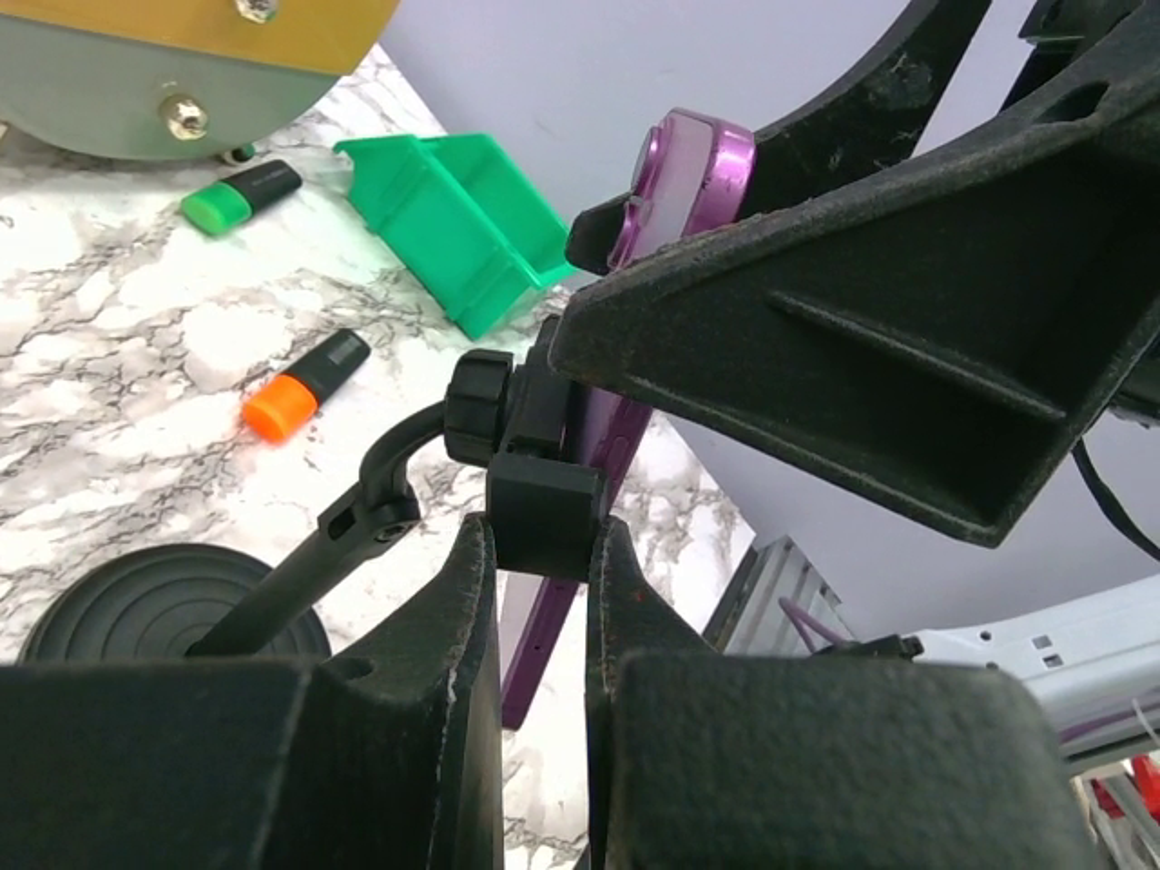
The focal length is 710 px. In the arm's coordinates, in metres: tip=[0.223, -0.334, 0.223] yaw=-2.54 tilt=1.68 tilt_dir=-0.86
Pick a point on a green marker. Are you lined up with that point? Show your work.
Green marker: pixel (241, 198)
Spot straight below the gripper: (553, 533)
Error right in the image ≈ -0.111 m
Error up in the image ≈ 0.322 m
Image right, in the arm's axes = (cos(yaw), sin(yaw)) = (cos(-2.54), sin(-2.54)) = (-0.824, -0.566)
Image up, in the arm's axes = (-sin(yaw), cos(yaw)) = (0.566, -0.824)
Move = error right · image right + error up · image up = -0.111 · (-0.824, -0.566) + 0.322 · (0.566, -0.824) = (0.274, -0.203) m
Goal = tip + move = (0.223, -0.334) + (0.274, -0.203) = (0.497, -0.537) m
Distance to move = √(0.274² + (-0.203)²) = 0.341 m
Lined up (within 0.02 m)? 0.341 ≥ 0.02, so no
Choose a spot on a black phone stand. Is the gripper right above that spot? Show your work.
Black phone stand: pixel (390, 499)
Spot straight below the gripper: (553, 533)
Error right in the image ≈ -0.018 m
Error up in the image ≈ 0.032 m
Image right, in the arm's axes = (cos(yaw), sin(yaw)) = (cos(-2.54), sin(-2.54)) = (-0.824, -0.566)
Image up, in the arm's axes = (-sin(yaw), cos(yaw)) = (0.566, -0.824)
Move = error right · image right + error up · image up = -0.018 · (-0.824, -0.566) + 0.032 · (0.566, -0.824) = (0.033, -0.016) m
Goal = tip + move = (0.223, -0.334) + (0.033, -0.016) = (0.256, -0.350) m
Distance to move = √(0.033² + (-0.016)²) = 0.037 m
Lined up (within 0.02 m)? 0.037 ≥ 0.02, so no
